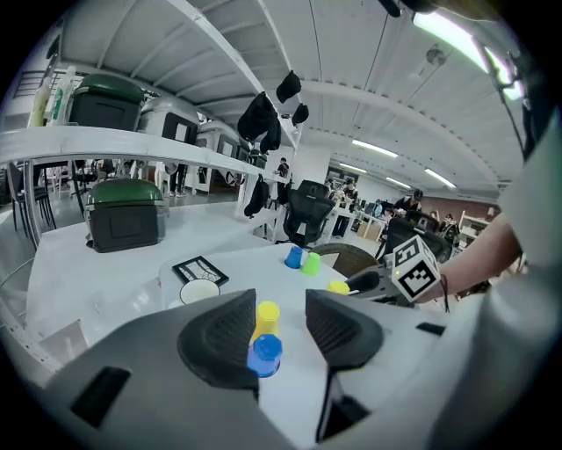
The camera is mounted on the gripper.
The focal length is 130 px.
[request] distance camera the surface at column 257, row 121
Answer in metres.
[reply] Depth: 0.530 m.
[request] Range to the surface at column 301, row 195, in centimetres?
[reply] Roughly 141.8 cm.
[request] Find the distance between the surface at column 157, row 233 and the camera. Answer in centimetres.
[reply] I'd estimate 40.5 cm.
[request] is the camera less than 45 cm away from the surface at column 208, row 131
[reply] Nope
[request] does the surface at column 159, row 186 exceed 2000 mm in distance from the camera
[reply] Yep
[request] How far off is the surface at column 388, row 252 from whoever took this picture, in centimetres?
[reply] Approximately 103.6 cm.
